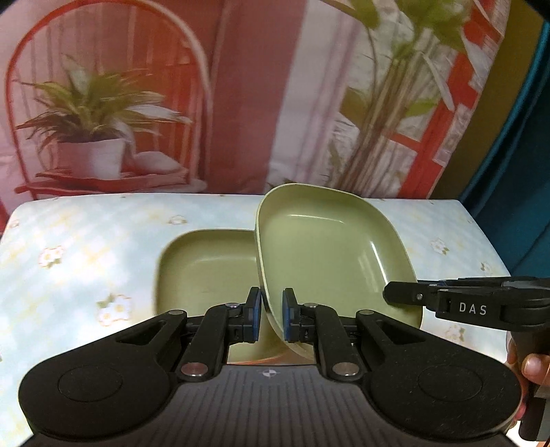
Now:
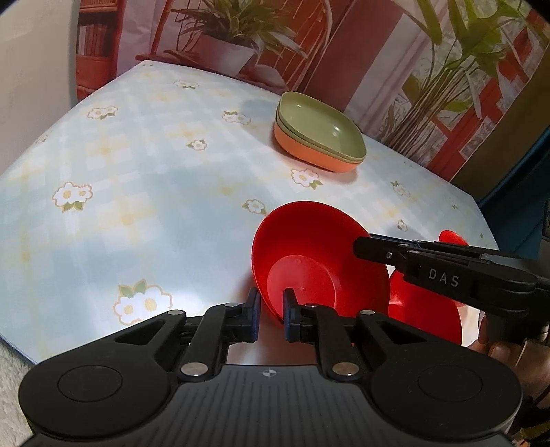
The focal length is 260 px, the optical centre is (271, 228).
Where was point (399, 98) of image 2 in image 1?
[339, 125]
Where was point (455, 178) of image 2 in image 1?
[433, 192]
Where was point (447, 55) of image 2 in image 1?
[392, 40]
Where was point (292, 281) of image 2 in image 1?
out of view
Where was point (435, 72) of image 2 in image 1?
[382, 71]
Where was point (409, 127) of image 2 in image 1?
[362, 159]
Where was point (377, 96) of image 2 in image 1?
[307, 135]
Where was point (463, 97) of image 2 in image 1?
[428, 92]
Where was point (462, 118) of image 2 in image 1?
[431, 120]
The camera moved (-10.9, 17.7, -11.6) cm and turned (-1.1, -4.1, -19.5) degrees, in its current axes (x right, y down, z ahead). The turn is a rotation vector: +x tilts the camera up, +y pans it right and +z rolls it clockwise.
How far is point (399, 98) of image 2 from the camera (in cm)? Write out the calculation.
Same point in image 1: (339, 125)
Lens distortion: too large to triangulate
Depth by eye ≈ 47.4 cm
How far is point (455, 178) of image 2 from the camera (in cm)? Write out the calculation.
Same point in image 1: (433, 192)
Lens distortion: too large to triangulate
Depth by eye ≈ 57.5 cm
